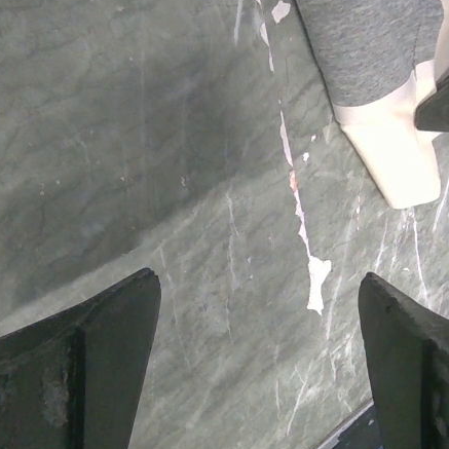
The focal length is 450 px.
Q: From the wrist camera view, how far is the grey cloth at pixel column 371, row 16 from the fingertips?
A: 10.6 cm
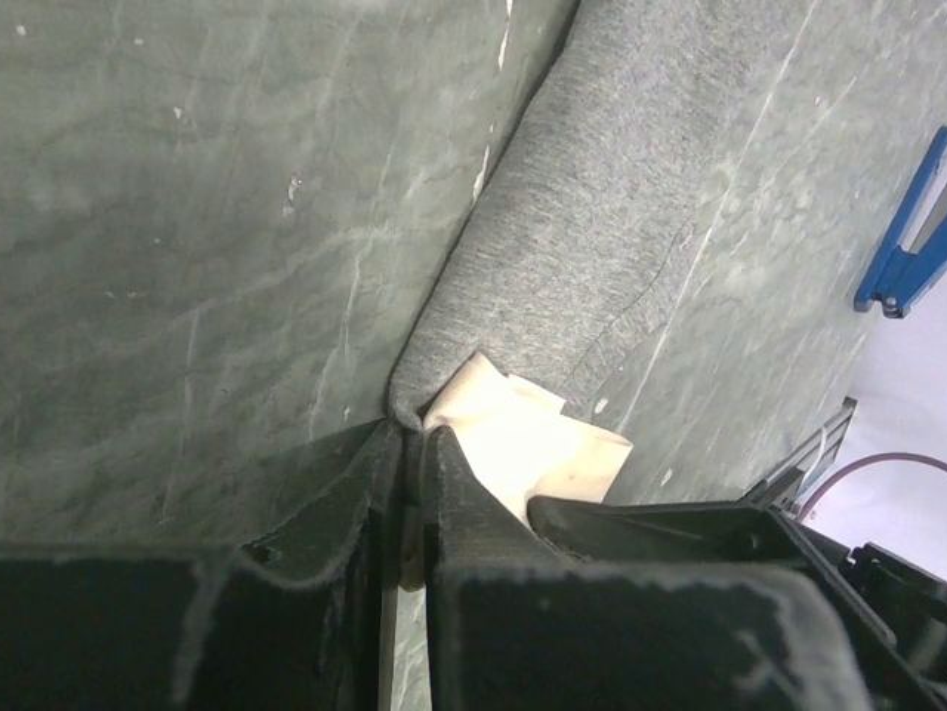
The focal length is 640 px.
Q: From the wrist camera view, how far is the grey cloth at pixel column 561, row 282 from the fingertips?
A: 5.6 cm
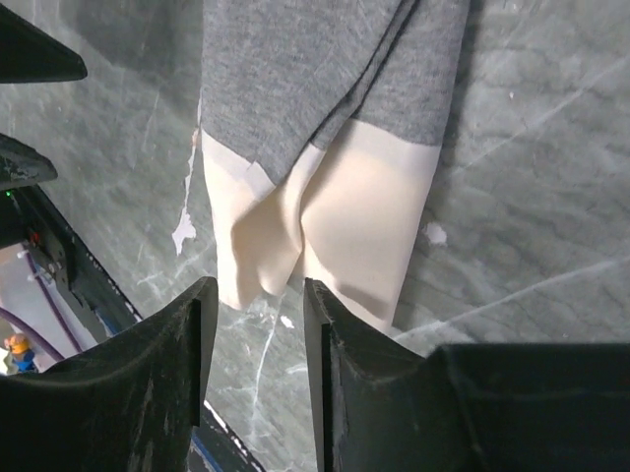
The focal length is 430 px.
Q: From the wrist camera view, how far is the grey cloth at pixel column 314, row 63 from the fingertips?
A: 7.6 cm
